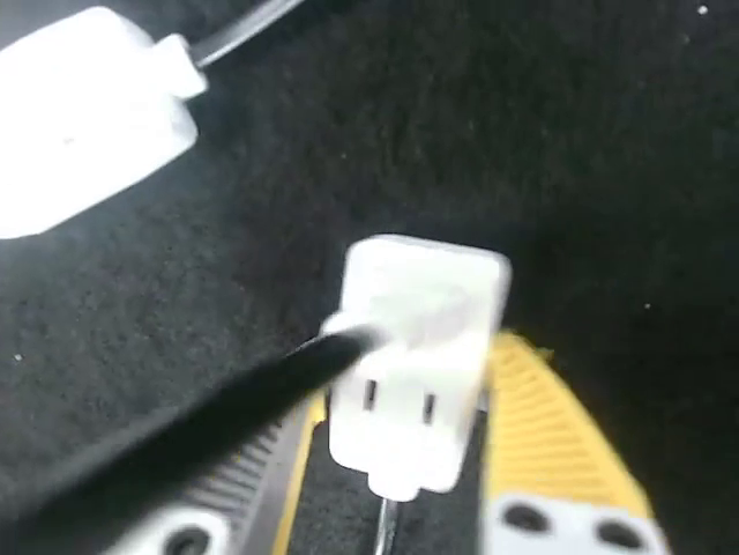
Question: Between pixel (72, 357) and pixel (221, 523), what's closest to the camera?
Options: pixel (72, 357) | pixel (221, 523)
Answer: pixel (221, 523)

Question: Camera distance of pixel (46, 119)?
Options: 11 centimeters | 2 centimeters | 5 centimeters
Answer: 11 centimeters

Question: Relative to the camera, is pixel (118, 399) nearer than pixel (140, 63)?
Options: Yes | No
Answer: No

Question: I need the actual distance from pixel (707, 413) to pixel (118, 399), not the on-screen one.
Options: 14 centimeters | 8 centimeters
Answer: 14 centimeters

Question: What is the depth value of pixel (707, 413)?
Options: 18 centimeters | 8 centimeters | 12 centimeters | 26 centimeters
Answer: 12 centimeters

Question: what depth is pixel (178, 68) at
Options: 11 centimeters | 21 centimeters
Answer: 11 centimeters

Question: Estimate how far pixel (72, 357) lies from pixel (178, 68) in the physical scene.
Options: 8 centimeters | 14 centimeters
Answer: 8 centimeters

